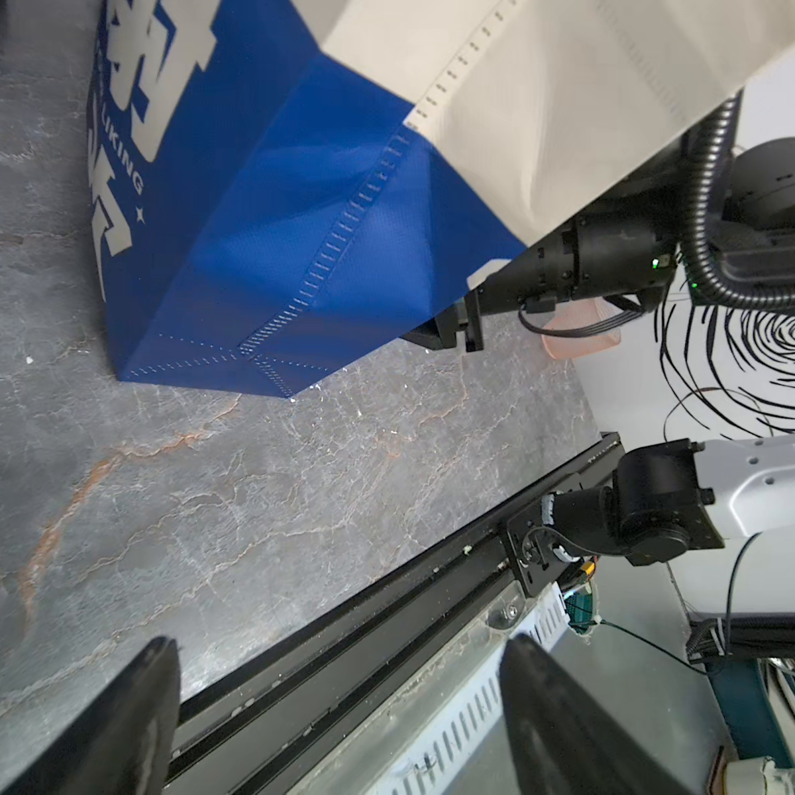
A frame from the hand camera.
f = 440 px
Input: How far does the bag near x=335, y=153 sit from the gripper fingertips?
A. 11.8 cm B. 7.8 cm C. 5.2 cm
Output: A
